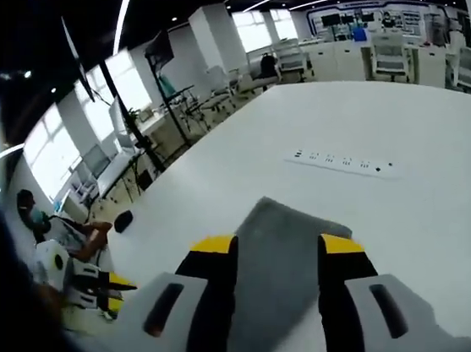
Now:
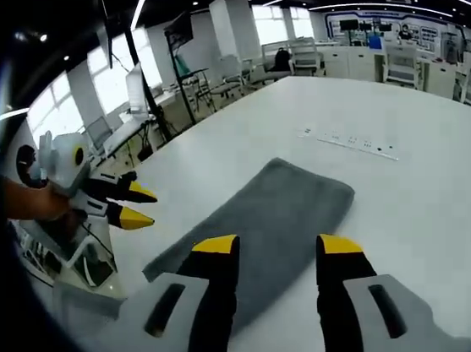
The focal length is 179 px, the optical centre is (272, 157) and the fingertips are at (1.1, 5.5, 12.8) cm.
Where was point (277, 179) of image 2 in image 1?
[268, 224]
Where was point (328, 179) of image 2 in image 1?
[323, 220]
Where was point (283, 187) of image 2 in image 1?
[276, 233]
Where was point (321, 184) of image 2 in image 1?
[316, 227]
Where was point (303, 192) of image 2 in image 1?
[298, 236]
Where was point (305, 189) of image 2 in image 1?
[299, 233]
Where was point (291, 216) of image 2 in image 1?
[287, 263]
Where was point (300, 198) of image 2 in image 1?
[295, 244]
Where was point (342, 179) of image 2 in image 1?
[338, 218]
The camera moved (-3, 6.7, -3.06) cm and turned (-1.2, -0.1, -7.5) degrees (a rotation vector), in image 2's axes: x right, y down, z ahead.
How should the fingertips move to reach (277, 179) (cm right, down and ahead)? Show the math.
Match in image 1: (268, 224)
Lens distortion: small
Corrected for the turn = (268, 224) rotated by (1.2, 0.1, 7.5) degrees = (260, 219)
Disparity in y = 219 − 179 = 40 px
Pixels from centre = 219 − 157 = 62 px
Depth = (focal length × move down − pixels from centre × move ahead) ÷ disparity = (179 × 6.7 − 62 × (-3.06)) ÷ 40 = (1199.3 − (-189.72)) ÷ 40 = 1389.02 ÷ 40 = 34.7 cm
Right of the camera = (x − centre x) × depth ÷ focal length = (277 − 272) × 34.7 ÷ 179 = 1.0 cm
Down from the camera = (y − centre y) × depth ÷ focal length = (179 − 157) × 34.7 ÷ 179 = 4.3 cm
From the fingertips = (right, down, depth) − fingertips = (1.0, 4.3, 34.7) − (1.1, 5.5, 12.8) = (-0.1, -1.2, 21.9) cm
Would the fingertips close on that exact spot? no
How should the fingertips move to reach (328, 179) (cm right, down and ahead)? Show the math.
Match in image 1: (323, 220)
Lens distortion: too large to triangulate
Depth ≈ 30.6 cm
Right of the camera ≈ 9.9 cm
Down from the camera ≈ 4.0 cm
From the fingertips = (right, down, depth) − fingertips = (9.9, 4.0, 30.6) − (1.1, 5.5, 12.8) = (8.8, -1.5, 17.8) cm
Would the fingertips close on that exact spot? no
